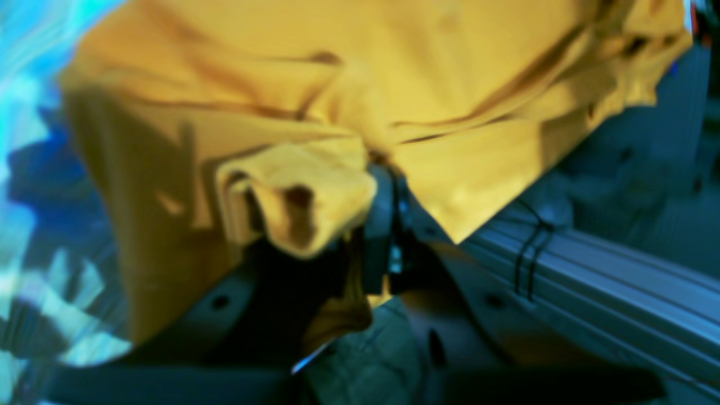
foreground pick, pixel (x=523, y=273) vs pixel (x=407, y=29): pixel (x=407, y=29)
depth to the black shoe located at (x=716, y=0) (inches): not found
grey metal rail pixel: (x=591, y=269)
